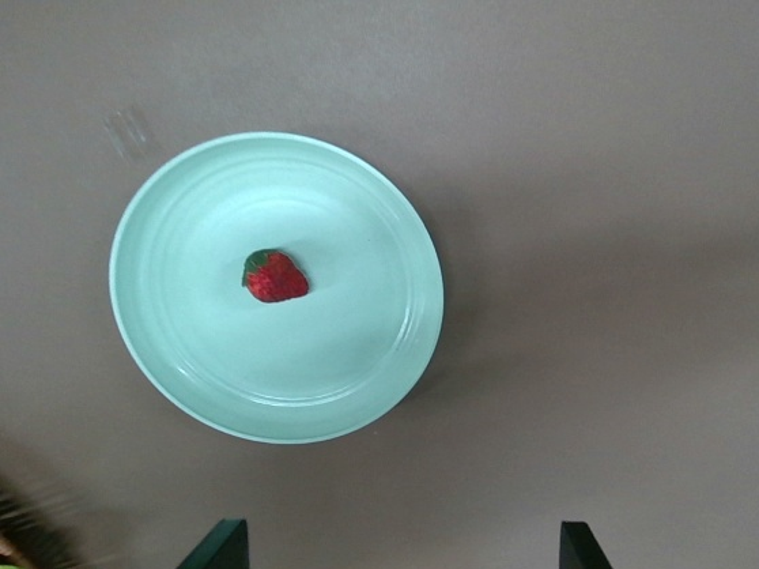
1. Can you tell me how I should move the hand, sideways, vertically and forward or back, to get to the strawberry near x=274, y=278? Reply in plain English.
8.8 cm to the left, 8.1 cm up and 15.5 cm forward to get there.
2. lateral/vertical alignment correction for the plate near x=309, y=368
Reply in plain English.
The offset is 7.9 cm to the left and 2.1 cm up.
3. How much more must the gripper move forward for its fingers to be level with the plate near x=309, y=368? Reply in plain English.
The plate near x=309, y=368: 19.8 cm.
